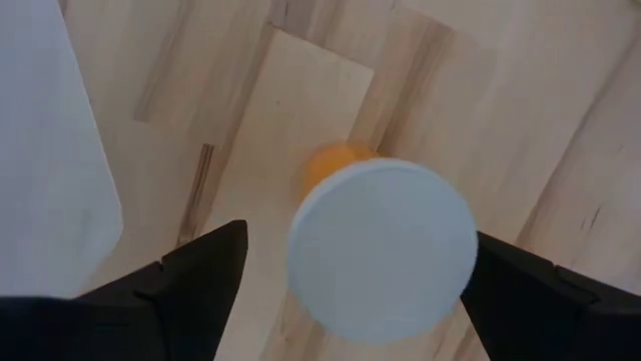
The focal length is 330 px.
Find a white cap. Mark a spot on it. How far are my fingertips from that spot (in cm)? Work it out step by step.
Where the fingertips would meet: pixel (352, 240), depth: about 11.0 cm
White cap: pixel (382, 259), depth: about 7.5 cm
Ahead = object depth - fingertip depth = 7.5 - 11.0 = -3.5 cm
Right of the fingertips: about 0.4 cm
Down from the fingertips: about -0.2 cm
Distance = sqrt(ahead^2 + right^2 + down^2) = sqrt((-3.5)^2 + 0.4^2 + (-0.2)^2) = 3.5 cm
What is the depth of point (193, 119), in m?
0.127
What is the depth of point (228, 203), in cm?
13.5
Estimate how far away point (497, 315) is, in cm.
8.1
